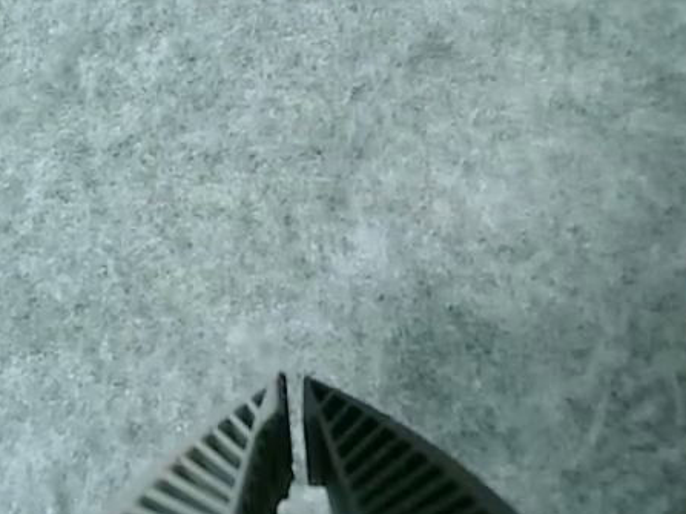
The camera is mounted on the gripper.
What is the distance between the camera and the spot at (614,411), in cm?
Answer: 14
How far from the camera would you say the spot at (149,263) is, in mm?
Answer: 176
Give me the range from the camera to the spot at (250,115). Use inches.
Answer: 7
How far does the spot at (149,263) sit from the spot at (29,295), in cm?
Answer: 3
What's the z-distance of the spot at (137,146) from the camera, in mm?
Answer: 184
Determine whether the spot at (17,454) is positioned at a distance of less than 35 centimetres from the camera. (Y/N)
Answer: Y
